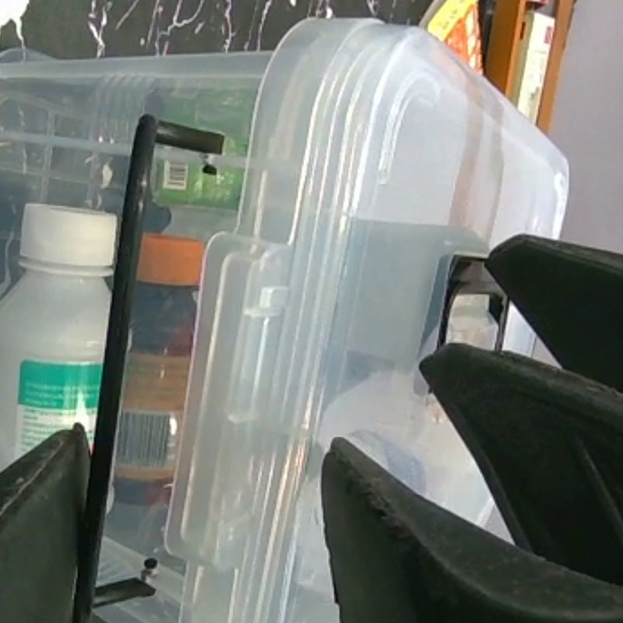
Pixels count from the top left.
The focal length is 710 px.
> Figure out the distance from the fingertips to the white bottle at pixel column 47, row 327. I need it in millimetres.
81mm
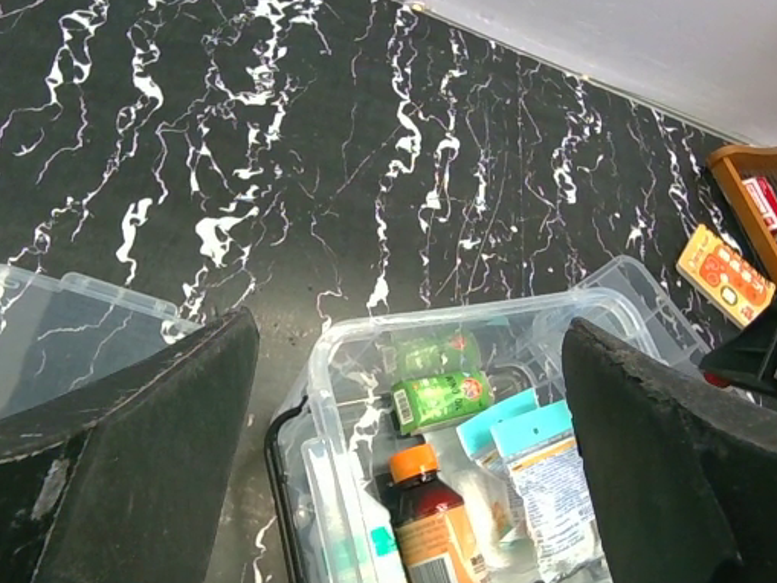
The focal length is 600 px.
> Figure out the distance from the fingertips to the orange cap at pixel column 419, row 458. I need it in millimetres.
237mm
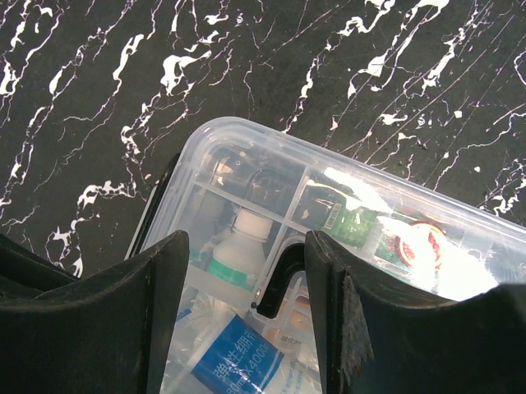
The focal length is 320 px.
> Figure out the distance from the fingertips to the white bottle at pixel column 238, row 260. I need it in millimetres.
19mm
